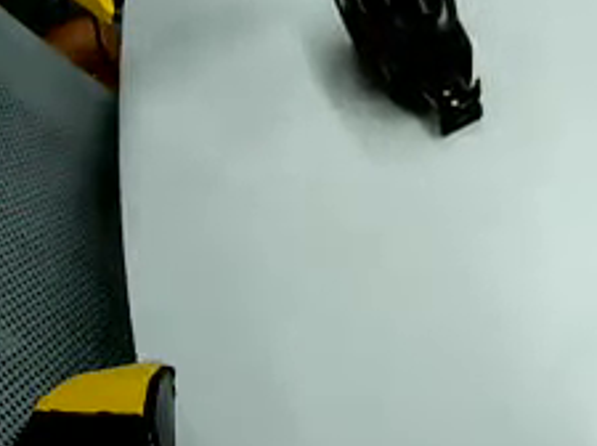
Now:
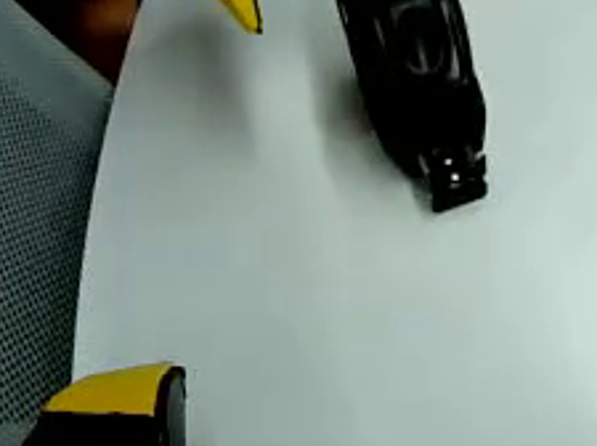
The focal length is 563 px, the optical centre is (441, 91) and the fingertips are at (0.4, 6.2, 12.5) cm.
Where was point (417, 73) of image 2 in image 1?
[408, 24]
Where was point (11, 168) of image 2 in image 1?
[31, 174]
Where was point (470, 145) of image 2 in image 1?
[462, 77]
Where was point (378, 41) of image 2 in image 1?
out of view
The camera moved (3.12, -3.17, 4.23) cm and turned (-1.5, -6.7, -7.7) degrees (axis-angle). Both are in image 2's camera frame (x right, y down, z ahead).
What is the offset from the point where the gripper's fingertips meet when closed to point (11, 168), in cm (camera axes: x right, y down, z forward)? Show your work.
In image 1: (31, 174)
Lens distortion: too large to triangulate
Estimated depth ≈ 24.0 cm
Right of the camera ≈ -23.5 cm
Down from the camera ≈ 4.2 cm
Offset = (right, down, depth) - fingertips = (-23.5, 4.2, 24.0) - (0.4, 6.2, 12.5) = (-23.9, -2.0, 11.5) cm
Would the fingertips close on that exact spot? no
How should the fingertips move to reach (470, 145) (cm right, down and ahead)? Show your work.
In image 1: (462, 77)
Lens distortion: small
Without the rotation = (462, 77) rotated by (1.5, 6.7, 7.7) degrees = (531, 69)
Shift in y = 69 - 145 = -76 px
Pixels from centre = 69 - 91 = -22 px
Depth = (focal length · move down - pixels from centre · move ahead) / shift = (563 · (-3.17) - (-22) · 4.23) / (-76) = (-1784.71 - (-93.06)) / (-76) = -1691.65 / (-76) = 22.3 cm
Right of the camera = (x - centre x) · depth / focal length = (470 - 441) · 22.3 / 563 = 1.1 cm
Down from the camera = (y - centre y) · depth / focal length = (145 - 91) · 22.3 / 563 = 2.1 cm
Offset = (right, down, depth) - fingertips = (1.1, 2.1, 22.3) - (0.4, 6.2, 12.5) = (0.7, -4.1, 9.8) cm
Would the fingertips close on that exact spot? no
